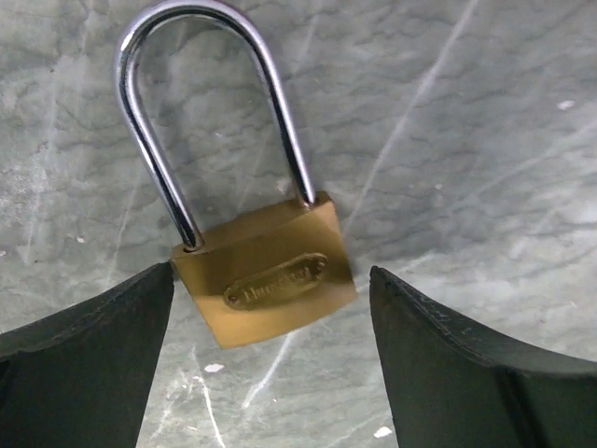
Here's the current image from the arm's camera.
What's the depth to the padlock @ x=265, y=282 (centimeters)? Approximately 13.9 centimeters.
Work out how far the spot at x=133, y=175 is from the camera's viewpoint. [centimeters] Approximately 13.1 centimeters.
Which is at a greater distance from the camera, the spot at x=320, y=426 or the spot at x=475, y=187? The spot at x=320, y=426.
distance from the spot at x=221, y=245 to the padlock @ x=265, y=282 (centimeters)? Approximately 2.0 centimeters.
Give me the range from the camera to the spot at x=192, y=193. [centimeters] Approximately 13.7 centimeters.
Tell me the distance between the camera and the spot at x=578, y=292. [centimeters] Approximately 18.3 centimeters.
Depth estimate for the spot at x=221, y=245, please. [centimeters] Approximately 13.4 centimeters.
